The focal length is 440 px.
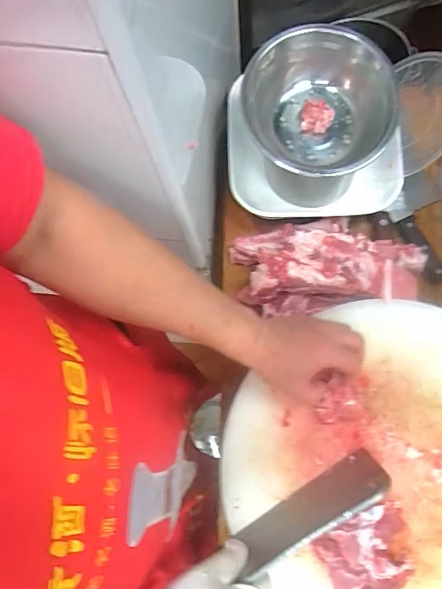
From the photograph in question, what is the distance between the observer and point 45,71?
0.314 meters

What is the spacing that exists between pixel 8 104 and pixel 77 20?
4.35 inches

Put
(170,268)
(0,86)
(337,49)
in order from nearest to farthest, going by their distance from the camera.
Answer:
(0,86) → (170,268) → (337,49)

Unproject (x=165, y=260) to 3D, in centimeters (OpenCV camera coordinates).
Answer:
(-5.0, -3.0, 42.8)

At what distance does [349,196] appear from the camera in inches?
26.41

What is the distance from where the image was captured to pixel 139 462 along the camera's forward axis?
34.8cm

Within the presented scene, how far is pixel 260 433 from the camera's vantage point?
0.523 metres

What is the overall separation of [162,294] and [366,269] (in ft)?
0.916

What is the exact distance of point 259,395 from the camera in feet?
1.740

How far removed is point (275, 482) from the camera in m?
0.510

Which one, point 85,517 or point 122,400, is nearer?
point 85,517

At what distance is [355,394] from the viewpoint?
0.511 m

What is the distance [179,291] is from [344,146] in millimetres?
333

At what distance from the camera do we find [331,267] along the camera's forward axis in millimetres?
569

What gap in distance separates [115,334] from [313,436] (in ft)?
0.858

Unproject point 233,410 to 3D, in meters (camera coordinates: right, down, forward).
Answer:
(0.017, 0.142, 0.528)

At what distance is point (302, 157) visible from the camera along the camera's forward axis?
60.4 centimetres

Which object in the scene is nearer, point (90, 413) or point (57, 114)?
point (90, 413)

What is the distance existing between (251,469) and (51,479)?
11.74 inches

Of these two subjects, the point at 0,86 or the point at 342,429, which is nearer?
the point at 0,86

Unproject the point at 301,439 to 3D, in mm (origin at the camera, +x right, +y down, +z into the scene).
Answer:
(99, 178, 521)

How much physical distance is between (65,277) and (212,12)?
3.028ft

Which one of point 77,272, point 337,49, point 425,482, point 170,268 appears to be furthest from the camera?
point 337,49
